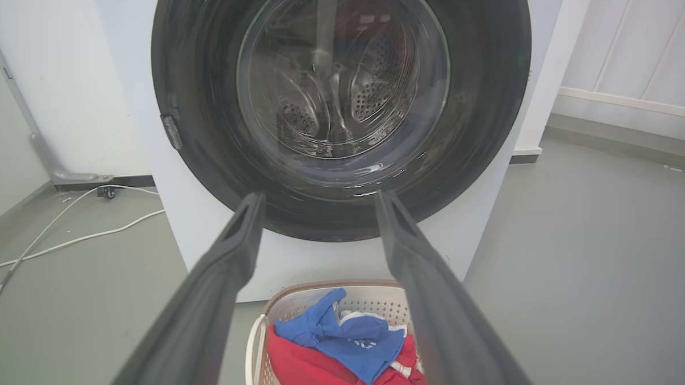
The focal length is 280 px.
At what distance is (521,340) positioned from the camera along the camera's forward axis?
0.594 metres

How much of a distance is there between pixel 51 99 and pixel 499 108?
1281 millimetres

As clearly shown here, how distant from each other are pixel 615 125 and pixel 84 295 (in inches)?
93.33

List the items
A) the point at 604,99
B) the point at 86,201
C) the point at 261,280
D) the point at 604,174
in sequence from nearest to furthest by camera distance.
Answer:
1. the point at 261,280
2. the point at 86,201
3. the point at 604,174
4. the point at 604,99

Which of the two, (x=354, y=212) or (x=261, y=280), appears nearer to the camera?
(x=354, y=212)

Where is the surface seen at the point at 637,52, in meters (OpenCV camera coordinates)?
(1.433, -0.679, 1.271)

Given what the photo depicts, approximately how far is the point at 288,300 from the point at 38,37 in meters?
1.072

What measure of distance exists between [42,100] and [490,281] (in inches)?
57.96

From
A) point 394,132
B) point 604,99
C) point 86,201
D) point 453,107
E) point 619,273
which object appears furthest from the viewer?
point 604,99

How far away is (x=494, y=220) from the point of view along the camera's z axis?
0.919 meters

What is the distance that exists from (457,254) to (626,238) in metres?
0.663

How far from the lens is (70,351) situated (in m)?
0.545

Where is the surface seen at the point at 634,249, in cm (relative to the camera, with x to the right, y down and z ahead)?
(85.9, 16.8, 80.9)

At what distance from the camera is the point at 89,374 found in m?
0.510

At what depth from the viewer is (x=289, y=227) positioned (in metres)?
0.467

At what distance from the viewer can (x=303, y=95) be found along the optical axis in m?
0.429

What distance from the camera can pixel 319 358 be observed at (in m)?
0.418

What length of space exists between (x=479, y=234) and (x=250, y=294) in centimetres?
50.4

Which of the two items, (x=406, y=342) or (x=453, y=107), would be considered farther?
(x=406, y=342)

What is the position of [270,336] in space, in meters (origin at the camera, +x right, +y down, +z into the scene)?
(-0.113, 0.224, 0.434)

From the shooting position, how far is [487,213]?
56.0cm

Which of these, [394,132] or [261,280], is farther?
[261,280]

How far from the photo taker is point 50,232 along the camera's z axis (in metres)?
0.850
